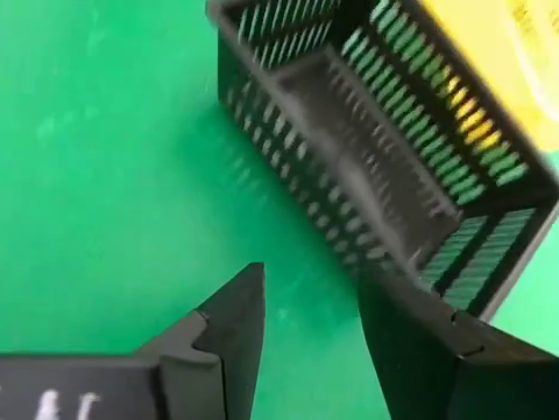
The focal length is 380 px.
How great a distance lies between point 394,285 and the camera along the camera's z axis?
0.087 meters

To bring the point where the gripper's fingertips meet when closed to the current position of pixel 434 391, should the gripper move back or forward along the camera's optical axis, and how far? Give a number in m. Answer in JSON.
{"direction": "back", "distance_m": 0.044}

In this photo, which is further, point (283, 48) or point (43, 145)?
point (283, 48)

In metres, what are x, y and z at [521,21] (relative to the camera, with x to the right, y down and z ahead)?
(0.198, -0.154, 0.309)

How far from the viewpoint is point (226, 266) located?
0.159 m

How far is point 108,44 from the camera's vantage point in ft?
0.566

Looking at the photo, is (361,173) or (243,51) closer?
(243,51)

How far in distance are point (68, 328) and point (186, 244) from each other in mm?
52

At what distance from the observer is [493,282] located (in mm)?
158

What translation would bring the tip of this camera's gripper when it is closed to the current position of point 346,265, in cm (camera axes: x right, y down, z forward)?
(2.3, 0.7, 7.1)

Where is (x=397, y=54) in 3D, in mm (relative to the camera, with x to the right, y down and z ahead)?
(63, -83, 202)

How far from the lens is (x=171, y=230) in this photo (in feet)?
0.510

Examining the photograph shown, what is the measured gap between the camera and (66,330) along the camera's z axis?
13.1 cm

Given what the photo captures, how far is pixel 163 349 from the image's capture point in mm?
58

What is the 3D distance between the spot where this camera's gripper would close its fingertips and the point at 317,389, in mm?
74

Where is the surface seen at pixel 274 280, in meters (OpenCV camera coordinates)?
(-0.002, 0.031, 0.166)

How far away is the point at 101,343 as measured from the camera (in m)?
0.133

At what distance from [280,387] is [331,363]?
2.6cm

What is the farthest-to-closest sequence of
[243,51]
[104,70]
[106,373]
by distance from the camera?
[104,70] → [243,51] → [106,373]

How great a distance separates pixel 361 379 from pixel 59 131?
0.543 ft

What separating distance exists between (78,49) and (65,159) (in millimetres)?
55

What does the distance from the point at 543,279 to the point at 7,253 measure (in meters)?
0.279

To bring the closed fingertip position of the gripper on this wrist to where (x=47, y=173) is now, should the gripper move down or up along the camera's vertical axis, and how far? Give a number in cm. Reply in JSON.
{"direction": "up", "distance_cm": 3.3}

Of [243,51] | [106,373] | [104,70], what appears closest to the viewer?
[106,373]

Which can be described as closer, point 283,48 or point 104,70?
point 104,70

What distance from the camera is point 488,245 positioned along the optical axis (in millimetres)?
183

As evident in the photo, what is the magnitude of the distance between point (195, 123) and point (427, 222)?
0.136 meters
